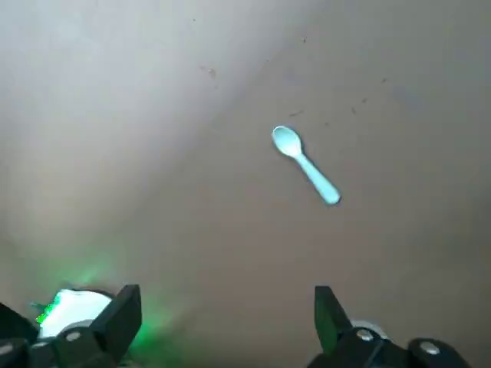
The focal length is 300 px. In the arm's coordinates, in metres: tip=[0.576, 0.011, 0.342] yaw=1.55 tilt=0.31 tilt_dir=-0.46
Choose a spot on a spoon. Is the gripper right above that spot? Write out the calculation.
Spoon: pixel (287, 141)
Where the gripper would land: (270, 137)
Gap right in the image ≈ 0.025 m
Gap up in the image ≈ -0.004 m
Image right, in the arm's axes = (cos(yaw), sin(yaw)) = (cos(1.55), sin(1.55)) = (0.021, 1.000)
Image up, in the arm's axes = (-sin(yaw), cos(yaw)) = (-1.000, 0.021)
Move = gap right · image right + gap up · image up = 0.025 · (0.021, 1.000) + (-0.004) · (-1.000, 0.021) = (0.005, 0.025) m
New position = tip + move = (0.576, 0.011) + (0.005, 0.025) = (0.581, 0.036) m
Distance to move = √(0.005² + 0.025²) = 0.025 m
Lined up (within 0.02 m)? 0.025 ≥ 0.02, so no
